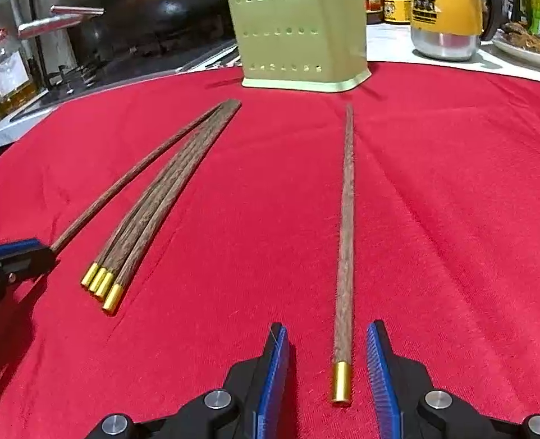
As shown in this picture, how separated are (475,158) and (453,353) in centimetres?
14.9

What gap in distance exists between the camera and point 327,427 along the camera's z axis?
103 millimetres

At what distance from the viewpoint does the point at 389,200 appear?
187mm

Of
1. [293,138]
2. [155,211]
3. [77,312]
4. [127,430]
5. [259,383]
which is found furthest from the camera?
[293,138]

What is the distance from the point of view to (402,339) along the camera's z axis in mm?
122

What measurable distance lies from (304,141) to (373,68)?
19.6 centimetres

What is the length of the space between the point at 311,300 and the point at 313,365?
0.103 feet

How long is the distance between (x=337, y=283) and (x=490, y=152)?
0.157m

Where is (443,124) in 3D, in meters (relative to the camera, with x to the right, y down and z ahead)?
(0.136, -0.080, 0.247)

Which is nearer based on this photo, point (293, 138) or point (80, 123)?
point (293, 138)

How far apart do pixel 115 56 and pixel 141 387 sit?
3.449 ft

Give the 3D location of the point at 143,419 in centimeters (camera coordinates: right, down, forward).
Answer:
(-5.4, 7.8, 11.6)

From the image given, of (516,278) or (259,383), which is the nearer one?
(259,383)

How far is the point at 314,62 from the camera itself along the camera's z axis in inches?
12.65

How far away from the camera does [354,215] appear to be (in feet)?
0.597

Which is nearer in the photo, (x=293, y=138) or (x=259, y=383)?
(x=259, y=383)

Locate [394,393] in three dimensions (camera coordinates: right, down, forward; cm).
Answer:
(3.0, 4.3, 7.5)

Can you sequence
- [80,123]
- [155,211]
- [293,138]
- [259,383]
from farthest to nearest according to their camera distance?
[80,123] > [293,138] > [155,211] > [259,383]

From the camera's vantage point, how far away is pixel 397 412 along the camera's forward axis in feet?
0.223

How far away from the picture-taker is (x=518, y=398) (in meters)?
0.089

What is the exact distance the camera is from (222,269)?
0.171 m

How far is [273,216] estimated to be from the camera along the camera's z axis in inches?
7.64

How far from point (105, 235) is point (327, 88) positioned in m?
0.245
